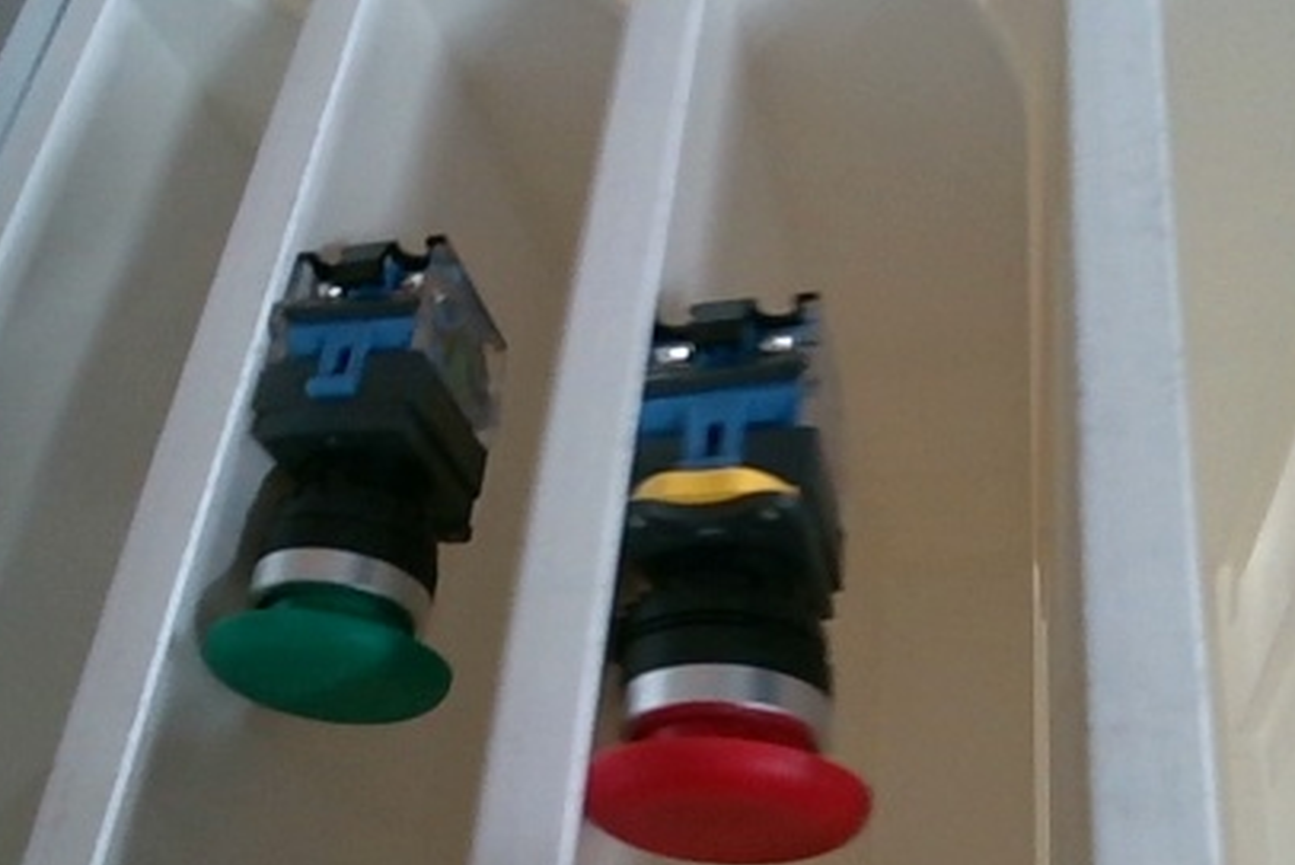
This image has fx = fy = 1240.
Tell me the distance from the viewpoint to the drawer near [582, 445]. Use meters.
0.17
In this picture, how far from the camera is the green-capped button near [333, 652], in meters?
0.18
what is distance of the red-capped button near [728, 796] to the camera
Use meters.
0.15
